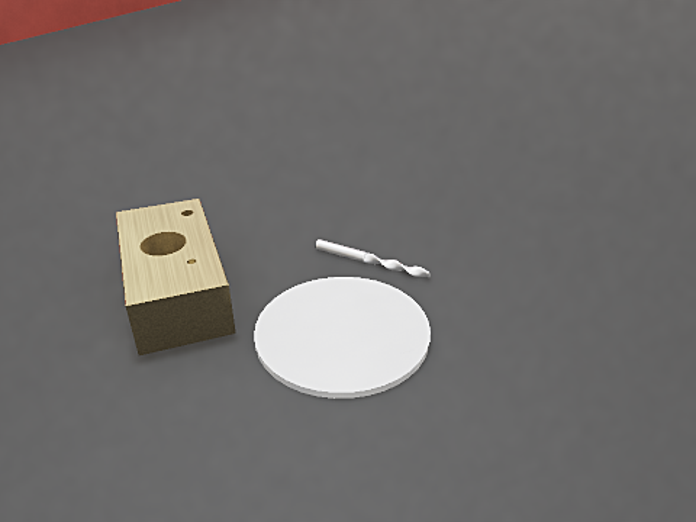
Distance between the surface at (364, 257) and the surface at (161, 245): 12 cm
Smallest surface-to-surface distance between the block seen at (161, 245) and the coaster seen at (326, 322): 1 cm
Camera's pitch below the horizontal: 34 degrees
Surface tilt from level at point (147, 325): 90 degrees
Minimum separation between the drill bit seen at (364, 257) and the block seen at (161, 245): 7 cm
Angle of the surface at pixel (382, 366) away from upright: 90 degrees
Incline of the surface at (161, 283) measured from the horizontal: 0 degrees
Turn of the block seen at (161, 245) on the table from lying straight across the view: 70 degrees
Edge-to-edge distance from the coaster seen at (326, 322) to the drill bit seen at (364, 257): 2 cm
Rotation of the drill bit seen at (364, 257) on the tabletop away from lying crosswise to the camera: 27 degrees
